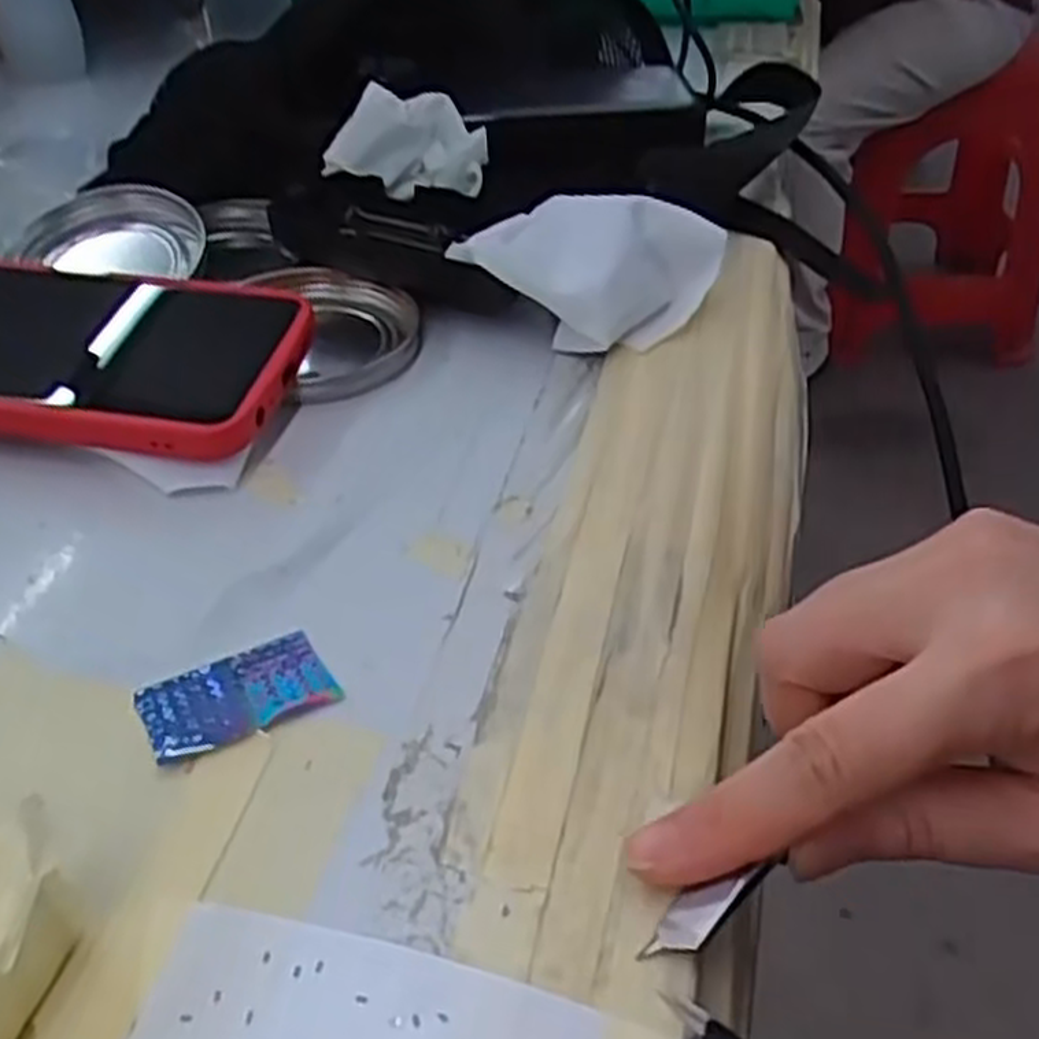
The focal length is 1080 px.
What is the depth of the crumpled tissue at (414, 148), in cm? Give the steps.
Edges: (322, 156), (488, 156)
Real span ≈ 6.7 cm
Apparent span = 488 - 322 = 166 px
Depth = focal length · real span / apparent span = 1080 · 6.7 / 166 = 43.6 cm
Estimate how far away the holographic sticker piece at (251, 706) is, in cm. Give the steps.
Edges: (145, 732), (324, 665)
Real span ≈ 4.7 cm
Apparent span = √((324 - 145)² + (732 - 665)²) = 191 px
Depth = focal length · real span / apparent span = 1080 · 4.7 / 191 = 26.6 cm
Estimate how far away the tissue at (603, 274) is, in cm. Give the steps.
Edges: (446, 256), (724, 256)
Real span ≈ 10.1 cm
Apparent span = 724 - 446 = 278 px
Depth = focal length · real span / apparent span = 1080 · 10.1 / 278 = 39.2 cm
